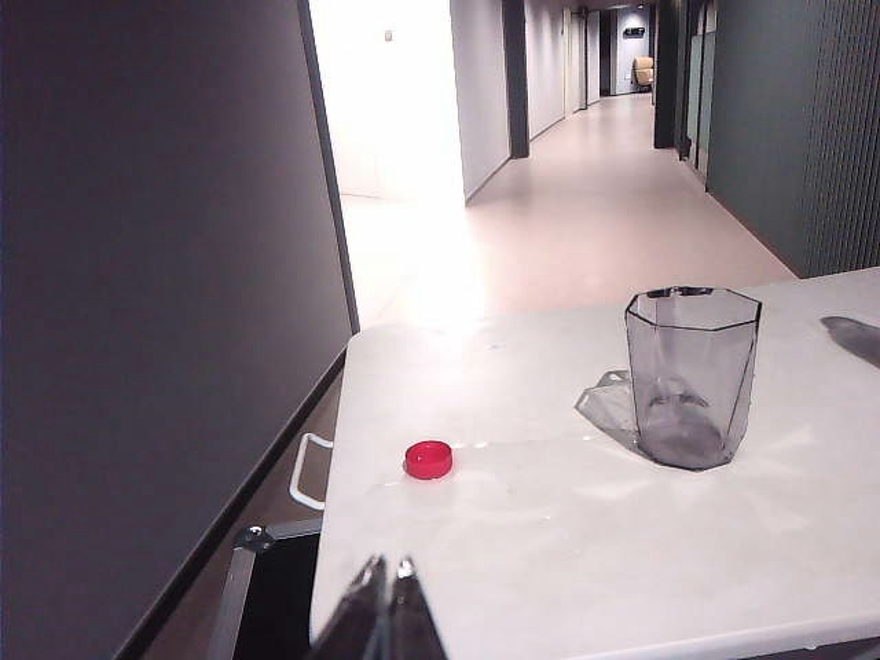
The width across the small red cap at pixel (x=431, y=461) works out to 3.4 cm.
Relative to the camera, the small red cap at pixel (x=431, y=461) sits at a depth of 44.1 cm.
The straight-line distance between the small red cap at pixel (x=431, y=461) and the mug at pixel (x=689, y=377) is 18.2 cm.
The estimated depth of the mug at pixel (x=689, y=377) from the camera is 38.7 cm.
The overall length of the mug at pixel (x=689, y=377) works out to 12.1 cm.
